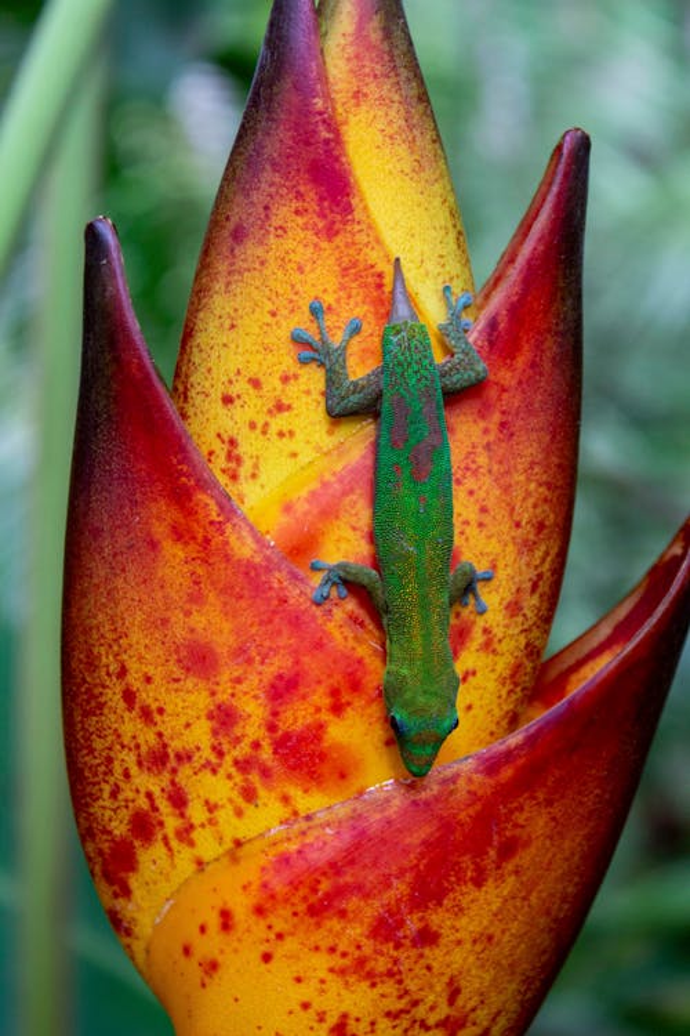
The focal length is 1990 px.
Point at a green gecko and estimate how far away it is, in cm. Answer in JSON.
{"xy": [409, 509], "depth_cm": 22.7}
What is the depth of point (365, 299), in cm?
19.0
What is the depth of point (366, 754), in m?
0.184
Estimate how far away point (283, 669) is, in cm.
18.0
